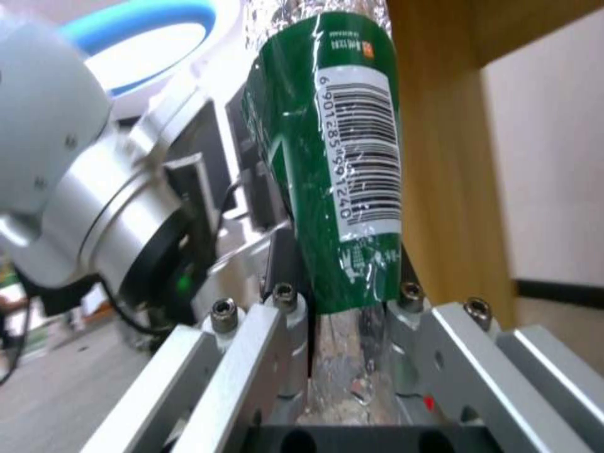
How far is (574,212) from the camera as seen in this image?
82.9 cm

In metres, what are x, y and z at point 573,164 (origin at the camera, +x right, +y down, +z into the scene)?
(0.729, -0.127, 0.807)

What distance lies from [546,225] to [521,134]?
0.708 feet

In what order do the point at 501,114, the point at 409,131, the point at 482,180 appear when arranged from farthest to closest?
1. the point at 501,114
2. the point at 482,180
3. the point at 409,131

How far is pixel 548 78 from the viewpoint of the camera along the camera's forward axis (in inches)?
31.90

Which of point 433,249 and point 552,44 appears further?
point 552,44

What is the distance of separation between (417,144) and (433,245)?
0.158 m

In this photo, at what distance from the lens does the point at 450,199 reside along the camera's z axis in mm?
659

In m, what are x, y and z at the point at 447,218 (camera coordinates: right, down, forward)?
(0.311, -0.015, 0.650)

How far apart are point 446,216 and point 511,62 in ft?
1.638

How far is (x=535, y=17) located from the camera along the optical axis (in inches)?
22.15

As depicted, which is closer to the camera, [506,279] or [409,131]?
[409,131]

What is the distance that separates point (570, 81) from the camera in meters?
0.775

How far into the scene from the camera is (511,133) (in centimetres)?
90.9

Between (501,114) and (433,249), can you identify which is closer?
(433,249)

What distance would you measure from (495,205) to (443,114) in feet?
0.847

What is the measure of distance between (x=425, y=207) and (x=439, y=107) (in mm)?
171

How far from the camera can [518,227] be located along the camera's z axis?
0.951 meters

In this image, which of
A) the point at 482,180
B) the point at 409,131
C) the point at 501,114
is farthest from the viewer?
the point at 501,114

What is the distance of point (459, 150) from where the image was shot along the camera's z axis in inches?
26.99

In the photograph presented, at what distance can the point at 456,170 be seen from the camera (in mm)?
674

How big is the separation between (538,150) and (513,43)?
376 mm

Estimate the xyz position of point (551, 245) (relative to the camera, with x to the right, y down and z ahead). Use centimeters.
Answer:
(74.0, 4.0, 89.1)
